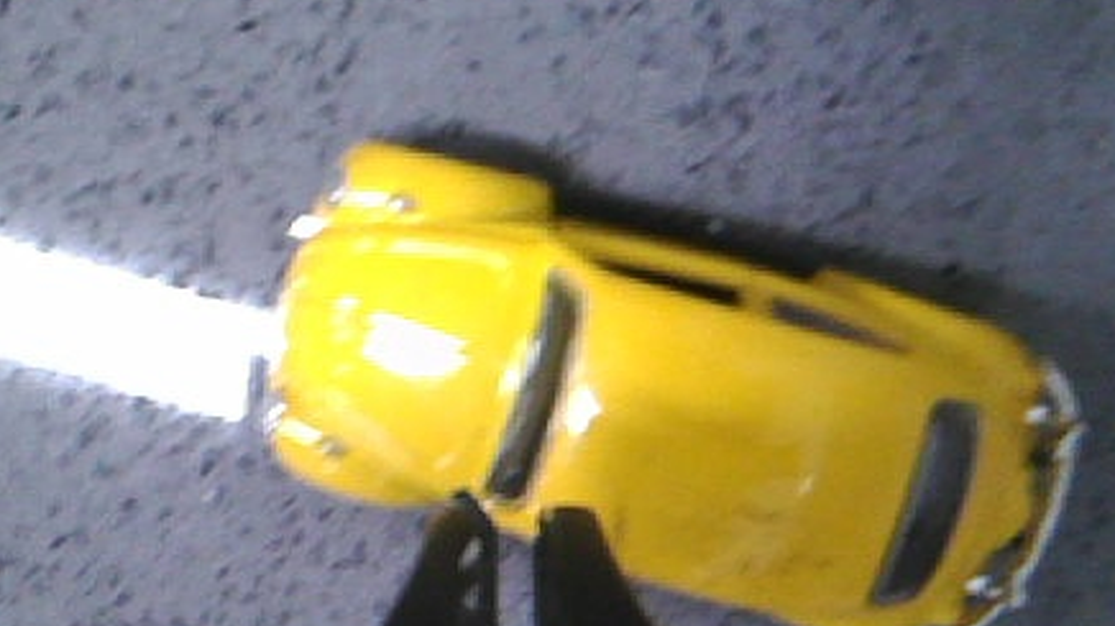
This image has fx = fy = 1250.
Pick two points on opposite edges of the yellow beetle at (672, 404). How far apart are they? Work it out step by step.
Actual span ≈ 10.9 cm
Endpoints: (286, 291), (1056, 516)
Apparent span = sqrt((1056 - 286)^2 + (516 - 291)^2) = 802 px
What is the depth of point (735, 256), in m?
0.186
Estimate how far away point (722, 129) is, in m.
0.185
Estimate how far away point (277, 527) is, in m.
0.192
